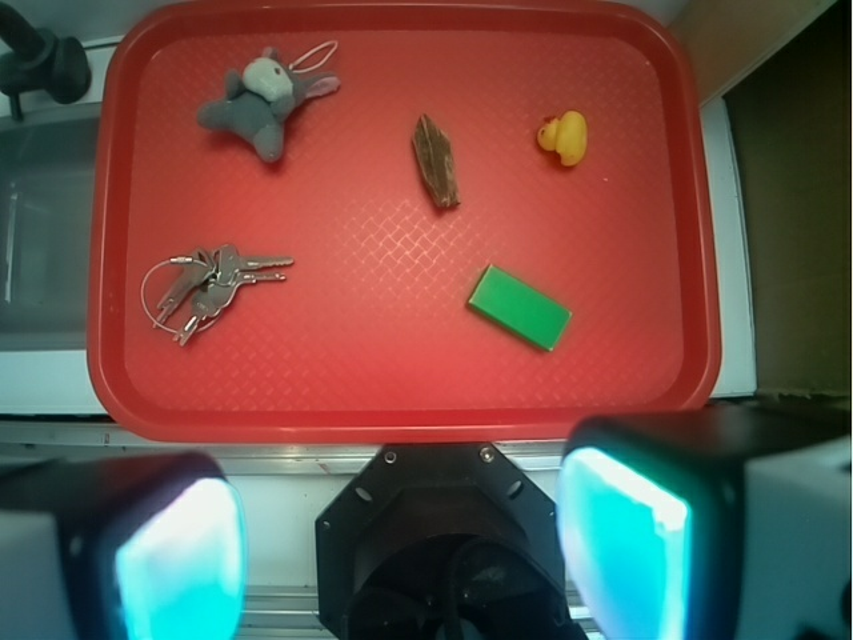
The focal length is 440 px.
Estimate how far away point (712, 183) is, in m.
0.30
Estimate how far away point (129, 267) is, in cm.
28.5
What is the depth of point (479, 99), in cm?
29.9
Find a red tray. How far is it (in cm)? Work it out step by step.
Location: (401, 402)
Opposite edges: (93, 222), (709, 222)
Size in pixels = 709 - 93 = 616 px
Actual size ≈ 40.9 cm
Distance from the camera = focal length · actual size / size in pixels = 440 · 40.9 / 616 = 29.2 cm
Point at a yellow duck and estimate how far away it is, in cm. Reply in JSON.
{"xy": [563, 138], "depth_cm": 27.5}
